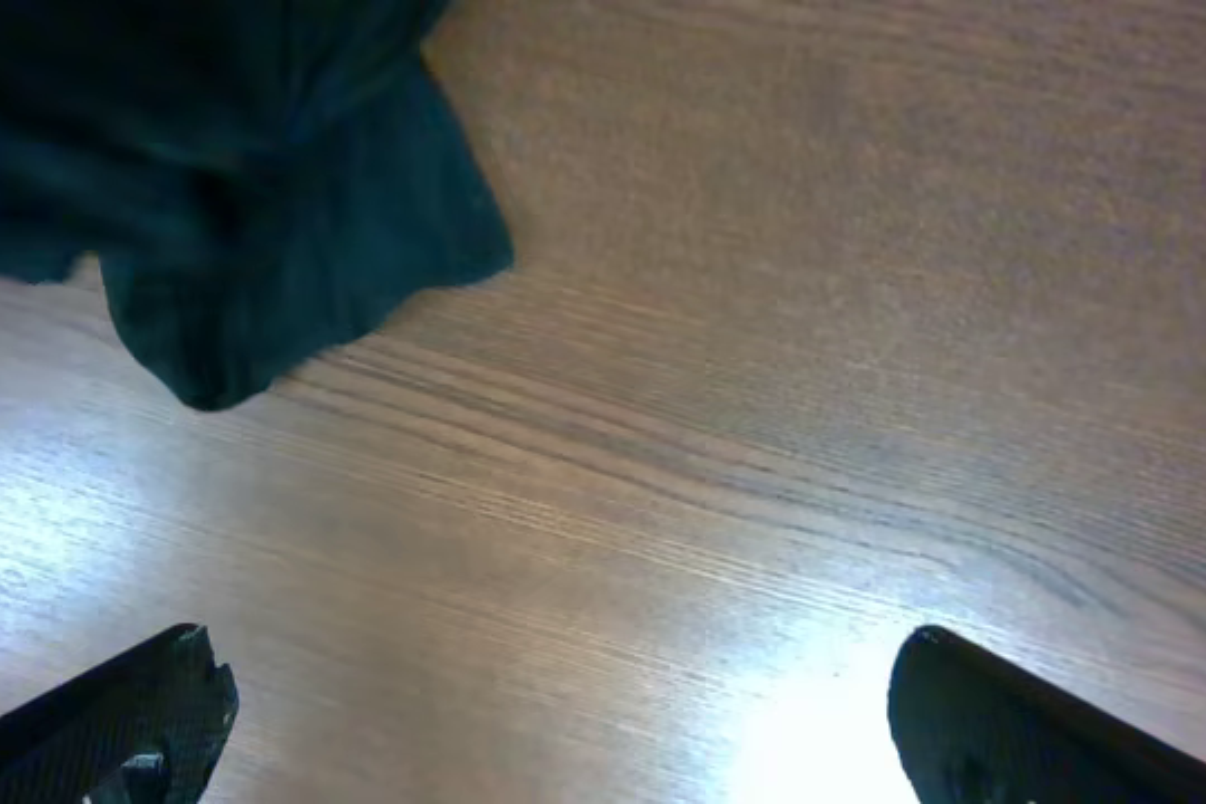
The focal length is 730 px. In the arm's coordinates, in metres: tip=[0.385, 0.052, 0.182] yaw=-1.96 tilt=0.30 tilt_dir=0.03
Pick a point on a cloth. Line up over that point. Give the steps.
Cloth: at (213, 141)
Going straight down, the gripper lands at: (621, 414)
Offset right in the picture ≈ -0.162 m
Offset up in the picture ≈ 0.106 m
Picture right, in the arm's axes = (cos(yaw), sin(yaw)) = (cos(-1.96), sin(-1.96)) = (-0.379, -0.925)
Picture up, in the arm's axes = (-sin(yaw), cos(yaw)) = (0.925, -0.379)
Move = offset right × picture right + offset up × picture up = -0.162 × (-0.379, -0.925) + 0.106 × (0.925, -0.379) = (0.159, 0.110) m
Target = tip + move = (0.385, 0.052) + (0.159, 0.110) = (0.544, 0.162) m
Distance to move = √(0.159² + 0.110²) = 0.193 m
Lined up before moving (within 0.02 m)? 0.193 ≥ 0.02, so no
